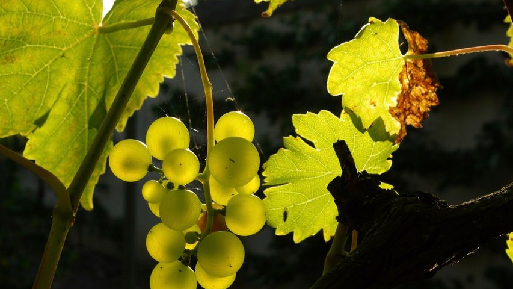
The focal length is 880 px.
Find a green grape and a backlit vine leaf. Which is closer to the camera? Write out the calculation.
Green grape: at (234, 162), depth ≈ 27.7 cm
Backlit vine leaf: at (317, 171), depth ≈ 34.7 cm
Depths: 27.7 < 34.7
Answer: green grape
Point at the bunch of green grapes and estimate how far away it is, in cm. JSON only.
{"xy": [188, 209], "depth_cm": 28.2}
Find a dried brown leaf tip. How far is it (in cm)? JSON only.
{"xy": [415, 85], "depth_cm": 35.1}
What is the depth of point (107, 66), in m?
0.37
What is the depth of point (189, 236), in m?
0.29
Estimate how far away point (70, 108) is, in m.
0.37
